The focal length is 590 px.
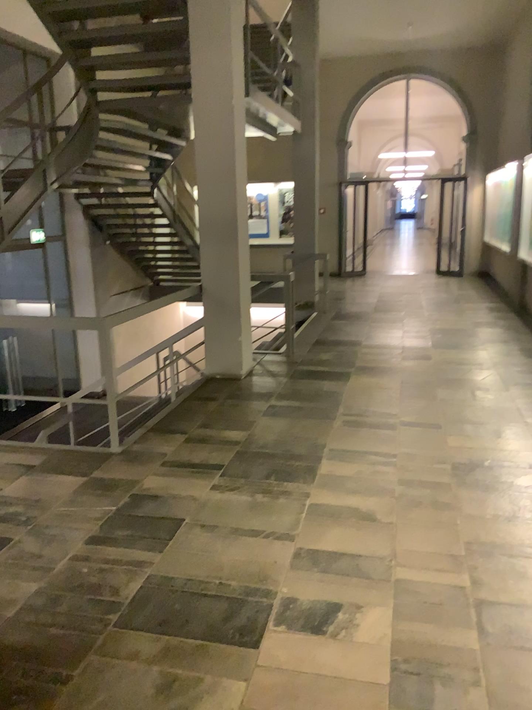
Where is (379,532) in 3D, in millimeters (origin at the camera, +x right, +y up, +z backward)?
(558, -901, -2857)

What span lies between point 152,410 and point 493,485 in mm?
2542

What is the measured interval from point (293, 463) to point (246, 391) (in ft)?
4.41

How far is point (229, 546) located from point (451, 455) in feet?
5.53

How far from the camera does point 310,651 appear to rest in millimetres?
2070

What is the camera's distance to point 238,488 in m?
3.35

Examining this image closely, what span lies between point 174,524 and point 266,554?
1.80 feet

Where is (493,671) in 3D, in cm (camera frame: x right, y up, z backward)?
(77, -109, -198)

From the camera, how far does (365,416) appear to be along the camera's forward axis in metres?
4.40

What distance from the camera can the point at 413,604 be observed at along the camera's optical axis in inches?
91.5

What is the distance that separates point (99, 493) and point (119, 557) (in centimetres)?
71

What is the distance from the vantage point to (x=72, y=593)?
95.0 inches

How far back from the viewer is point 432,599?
235 centimetres

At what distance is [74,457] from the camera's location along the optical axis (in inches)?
149

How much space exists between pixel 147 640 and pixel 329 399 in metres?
2.84

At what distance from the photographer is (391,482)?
133 inches

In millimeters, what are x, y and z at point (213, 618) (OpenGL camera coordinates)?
(-198, -1040, -2252)

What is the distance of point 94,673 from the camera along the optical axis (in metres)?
2.01
